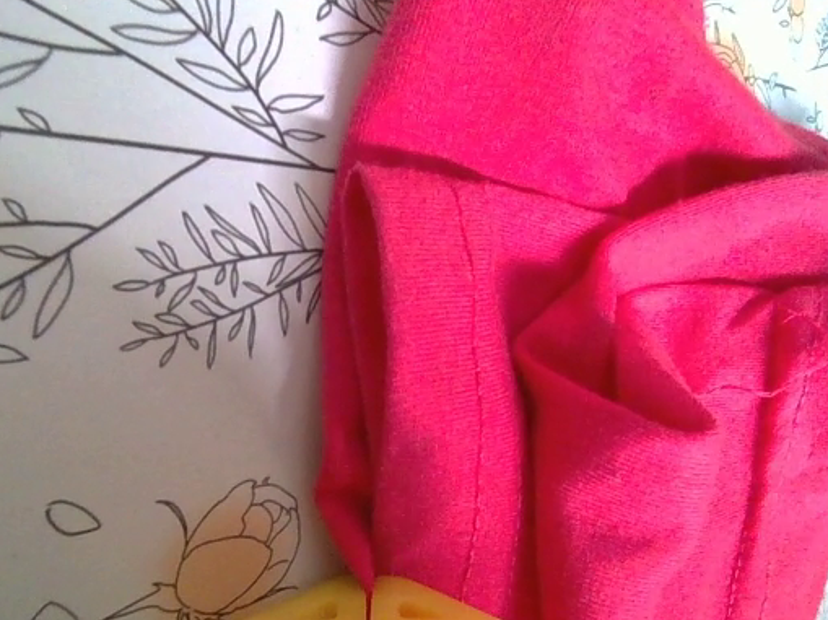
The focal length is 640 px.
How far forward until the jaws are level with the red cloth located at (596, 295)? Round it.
2 centimetres.
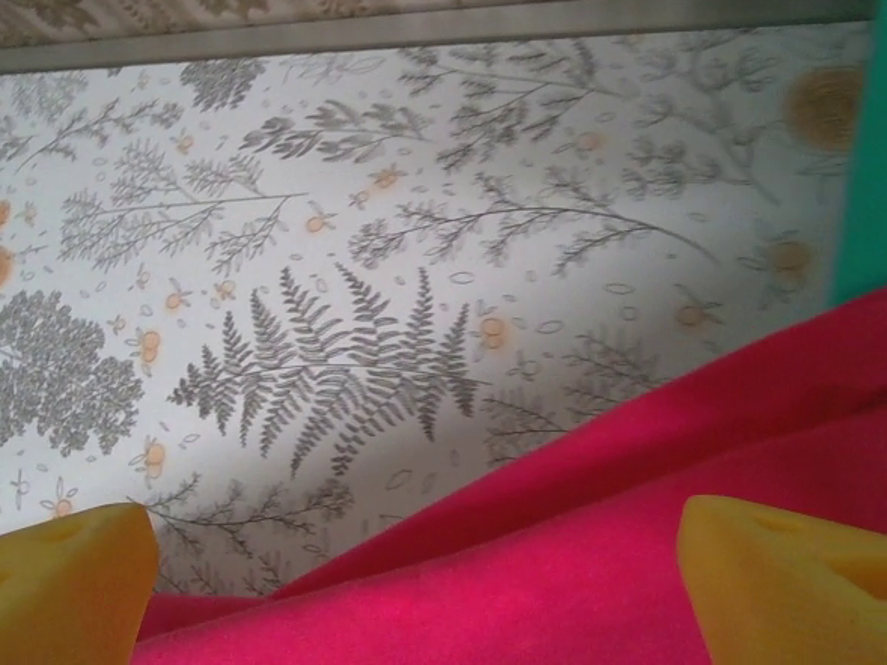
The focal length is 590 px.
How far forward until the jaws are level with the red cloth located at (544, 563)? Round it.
4 centimetres.
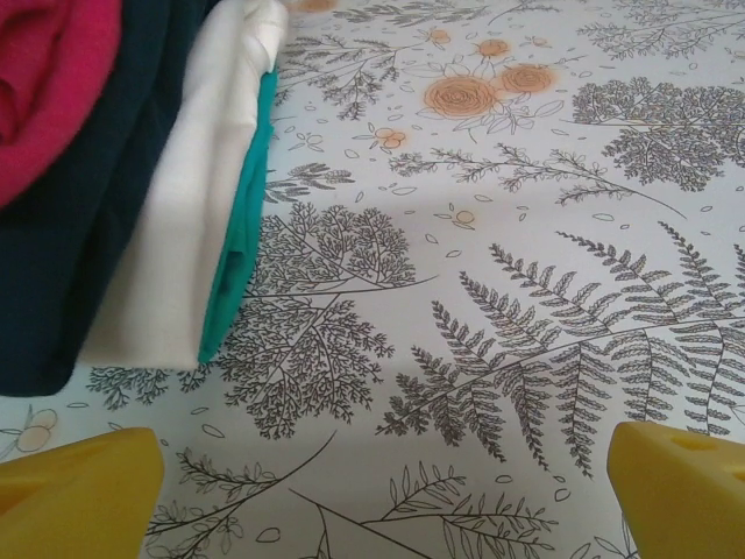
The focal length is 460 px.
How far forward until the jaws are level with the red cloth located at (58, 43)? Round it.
6 centimetres.
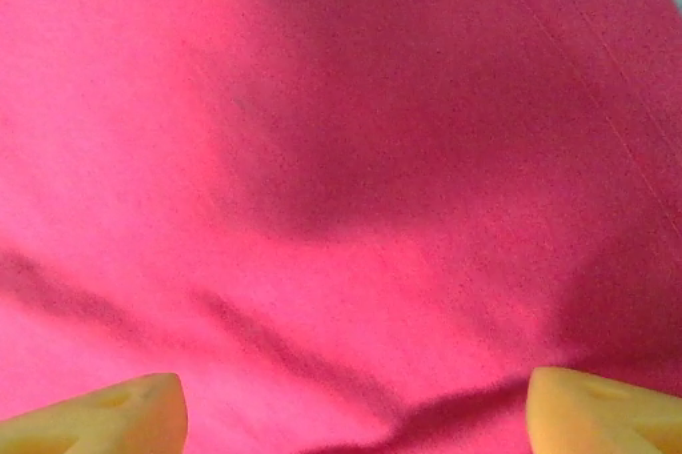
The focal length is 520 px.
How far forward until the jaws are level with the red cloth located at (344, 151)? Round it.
4 centimetres.
